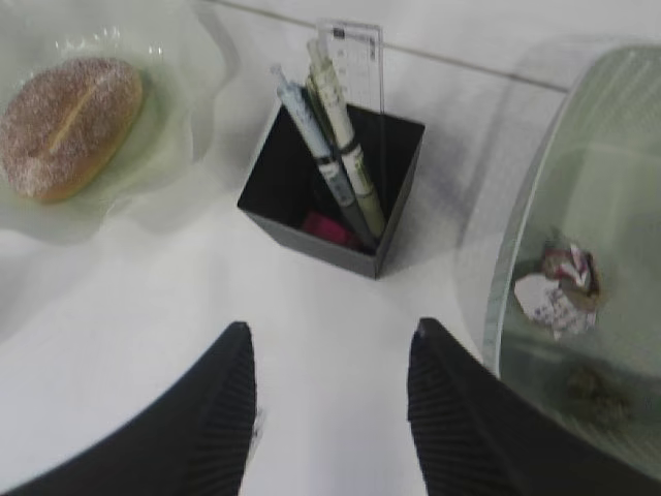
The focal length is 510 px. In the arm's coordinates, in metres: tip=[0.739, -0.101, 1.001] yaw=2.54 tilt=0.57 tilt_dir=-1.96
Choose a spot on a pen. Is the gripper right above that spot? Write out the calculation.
Pen: pixel (290, 93)
Spot straight below the gripper: (364, 307)
Error right in the image ≈ -0.029 m
Error up in the image ≈ 0.104 m
Image right, in the arm's axes = (cos(yaw), sin(yaw)) = (cos(2.54), sin(2.54)) = (-0.824, 0.566)
Image up, in the arm's axes = (-sin(yaw), cos(yaw)) = (-0.566, -0.824)
Move = error right · image right + error up · image up = -0.029 · (-0.824, 0.566) + 0.104 · (-0.566, -0.824) = (-0.035, -0.102) m
Target = tip + move = (0.739, -0.101) + (-0.035, -0.102) = (0.704, -0.203) m
Distance to move = √((-0.035)² + (-0.102)²) = 0.108 m
Lined up (within 0.02 m)? 0.108 ≥ 0.02, so no
